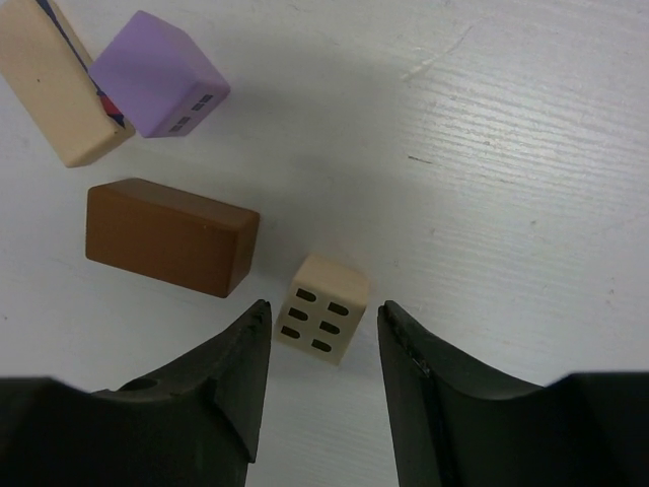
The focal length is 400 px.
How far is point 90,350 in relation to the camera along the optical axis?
0.674 ft

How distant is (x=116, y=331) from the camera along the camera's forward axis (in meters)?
0.200

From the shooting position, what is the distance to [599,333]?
0.548 feet

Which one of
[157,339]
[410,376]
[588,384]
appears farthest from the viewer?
[157,339]

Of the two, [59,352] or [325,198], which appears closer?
[325,198]

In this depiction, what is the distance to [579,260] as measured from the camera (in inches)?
6.28

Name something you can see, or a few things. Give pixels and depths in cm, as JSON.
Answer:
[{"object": "tan cube", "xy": [325, 322], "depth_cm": 15.2}, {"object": "table", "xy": [528, 152], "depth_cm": 15.1}, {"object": "purple cube", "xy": [156, 73], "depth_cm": 13.2}, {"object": "brown block", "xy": [167, 235], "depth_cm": 14.8}]

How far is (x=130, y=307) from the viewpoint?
19.5 centimetres

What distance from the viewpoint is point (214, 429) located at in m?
0.075

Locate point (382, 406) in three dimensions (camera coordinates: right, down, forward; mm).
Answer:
(26, 77, 192)

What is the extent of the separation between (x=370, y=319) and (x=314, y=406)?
5.6cm

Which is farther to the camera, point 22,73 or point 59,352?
point 59,352

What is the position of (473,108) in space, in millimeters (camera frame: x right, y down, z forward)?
(54, -52, 149)

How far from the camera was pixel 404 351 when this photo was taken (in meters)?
0.100

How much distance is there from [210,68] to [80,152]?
6.3cm

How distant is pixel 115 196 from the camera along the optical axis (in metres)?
0.147

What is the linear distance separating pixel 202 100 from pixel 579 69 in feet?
0.447

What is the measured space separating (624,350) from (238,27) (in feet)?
0.675
